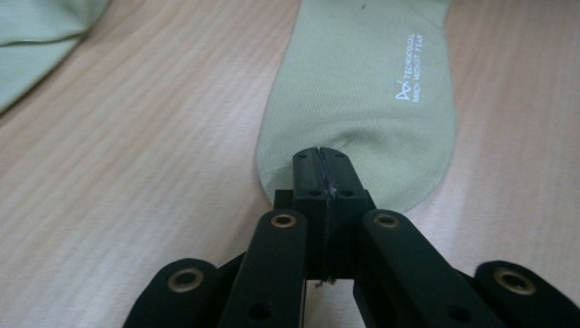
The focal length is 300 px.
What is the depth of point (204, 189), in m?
0.111
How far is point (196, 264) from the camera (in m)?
0.061
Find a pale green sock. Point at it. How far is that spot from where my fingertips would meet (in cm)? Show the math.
Where the fingertips would meet: at (315, 183), depth ≈ 11.4 cm
Pale green sock: at (361, 99), depth ≈ 13.1 cm
Ahead = object depth - fingertip depth = 13.1 - 11.4 = 1.7 cm
Right of the fingertips ≈ 2.2 cm
Down from the fingertips ≈ -3.6 cm
Distance = sqrt(ahead^2 + right^2 + down^2) = sqrt(1.7^2 + 2.2^2 + (-3.6)^2) = 4.5 cm
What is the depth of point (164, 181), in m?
0.111
